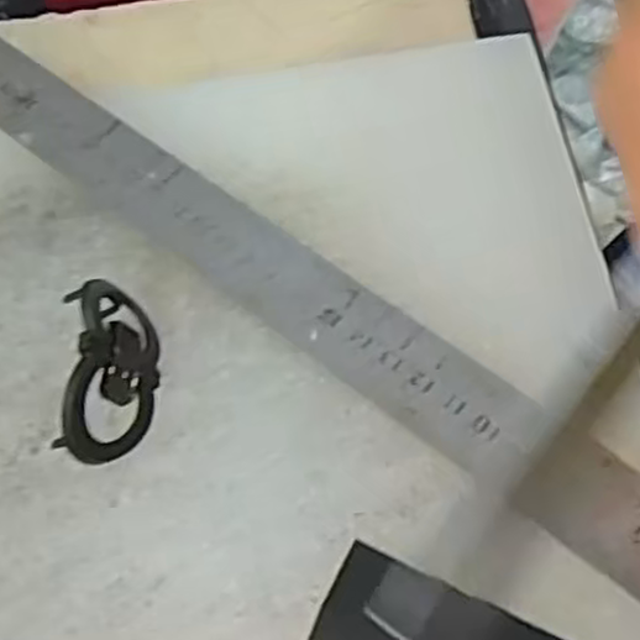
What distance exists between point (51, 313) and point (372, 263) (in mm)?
90

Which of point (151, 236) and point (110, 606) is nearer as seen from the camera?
point (110, 606)

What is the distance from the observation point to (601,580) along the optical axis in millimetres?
201

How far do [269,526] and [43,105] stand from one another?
15.6 cm

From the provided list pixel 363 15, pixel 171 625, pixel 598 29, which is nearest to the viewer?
pixel 171 625

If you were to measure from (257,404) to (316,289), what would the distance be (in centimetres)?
3.6

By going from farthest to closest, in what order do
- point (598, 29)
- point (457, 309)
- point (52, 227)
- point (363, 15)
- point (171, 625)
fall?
1. point (598, 29)
2. point (363, 15)
3. point (52, 227)
4. point (457, 309)
5. point (171, 625)

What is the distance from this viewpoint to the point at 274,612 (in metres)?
0.206

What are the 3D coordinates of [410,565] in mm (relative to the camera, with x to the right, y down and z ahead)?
(21, 56, 206)

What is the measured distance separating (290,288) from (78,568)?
8.9cm

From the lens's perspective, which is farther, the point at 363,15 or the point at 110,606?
the point at 363,15

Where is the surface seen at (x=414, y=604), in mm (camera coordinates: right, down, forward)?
(21, 63, 202)

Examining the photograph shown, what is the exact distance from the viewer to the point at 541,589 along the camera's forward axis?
0.660 feet

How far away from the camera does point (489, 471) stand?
21.5 centimetres

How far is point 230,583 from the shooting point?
0.685ft

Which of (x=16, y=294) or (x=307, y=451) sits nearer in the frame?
(x=307, y=451)

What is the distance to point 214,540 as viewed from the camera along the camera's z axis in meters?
0.213

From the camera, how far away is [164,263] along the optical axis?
25.2 cm

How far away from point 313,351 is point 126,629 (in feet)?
0.263

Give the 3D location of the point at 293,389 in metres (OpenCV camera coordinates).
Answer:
(-0.007, 0.018, 0.231)

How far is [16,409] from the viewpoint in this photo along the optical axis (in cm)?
23.5

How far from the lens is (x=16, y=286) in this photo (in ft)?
0.832

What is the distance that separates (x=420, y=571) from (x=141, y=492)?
0.070 m
